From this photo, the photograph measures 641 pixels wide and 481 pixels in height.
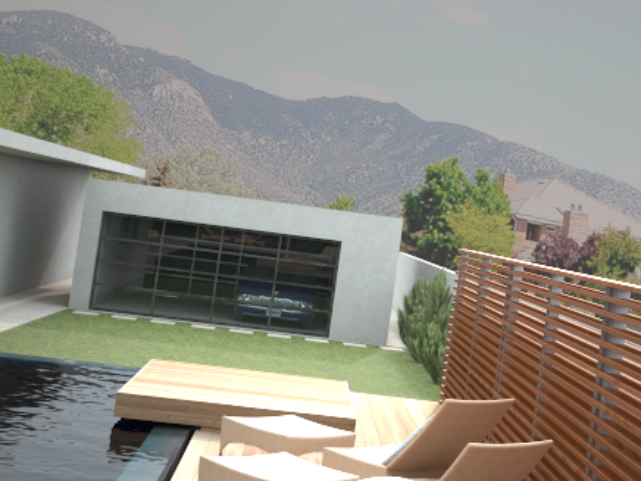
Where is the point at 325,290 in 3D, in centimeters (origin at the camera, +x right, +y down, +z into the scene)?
(13, 107, 2865)

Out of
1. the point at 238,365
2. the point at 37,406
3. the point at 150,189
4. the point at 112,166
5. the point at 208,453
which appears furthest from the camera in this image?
the point at 112,166

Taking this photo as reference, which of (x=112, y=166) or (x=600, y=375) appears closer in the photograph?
(x=600, y=375)

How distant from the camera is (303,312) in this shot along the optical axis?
94.0 ft

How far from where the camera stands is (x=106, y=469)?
928 cm

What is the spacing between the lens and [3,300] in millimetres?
28223

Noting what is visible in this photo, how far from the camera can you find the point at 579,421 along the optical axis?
7780 mm

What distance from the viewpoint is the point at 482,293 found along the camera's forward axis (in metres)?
12.4

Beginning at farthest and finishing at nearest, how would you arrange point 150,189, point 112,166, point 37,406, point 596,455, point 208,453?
1. point 112,166
2. point 150,189
3. point 37,406
4. point 208,453
5. point 596,455

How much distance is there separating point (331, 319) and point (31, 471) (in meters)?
19.7

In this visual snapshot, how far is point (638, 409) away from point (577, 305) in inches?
68.2

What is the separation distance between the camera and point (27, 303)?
2820 centimetres

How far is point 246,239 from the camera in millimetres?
28612

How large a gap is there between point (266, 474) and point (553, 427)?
75.4 inches

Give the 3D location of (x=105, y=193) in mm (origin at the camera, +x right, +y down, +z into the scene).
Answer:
(-4555, -1033, 28400)

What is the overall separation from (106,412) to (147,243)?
17095mm

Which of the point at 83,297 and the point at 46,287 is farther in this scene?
the point at 46,287

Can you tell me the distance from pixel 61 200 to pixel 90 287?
247 inches

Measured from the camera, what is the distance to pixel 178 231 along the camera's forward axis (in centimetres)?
2859

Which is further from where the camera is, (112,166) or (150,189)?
(112,166)

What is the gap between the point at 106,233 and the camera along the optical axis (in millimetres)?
28564

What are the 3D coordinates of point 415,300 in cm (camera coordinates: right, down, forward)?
(200, 126, 2746)

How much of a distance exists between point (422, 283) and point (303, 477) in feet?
62.9
